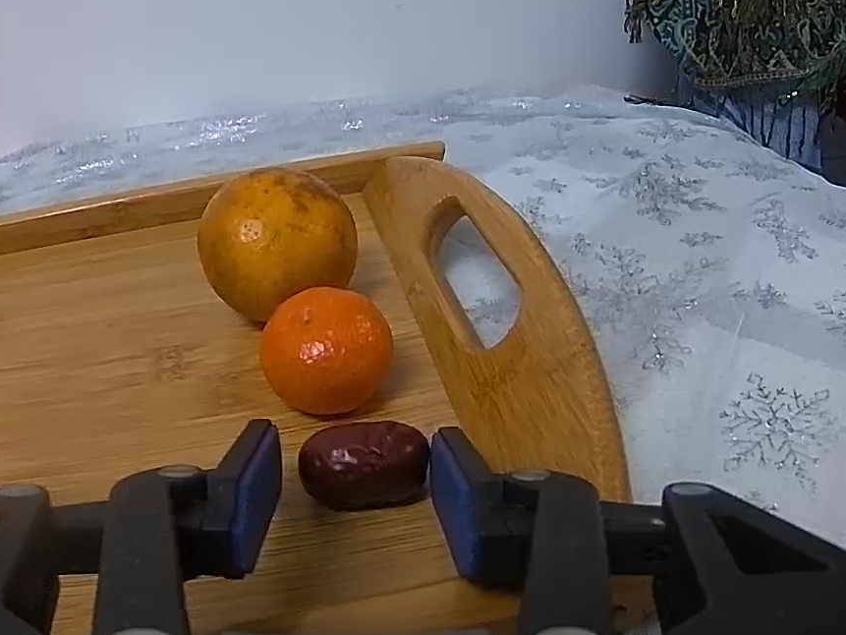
The real-world width of the small orange is close to 36 mm.
The distance between the lens and the snowflake tablecloth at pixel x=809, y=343 is 216 mm.
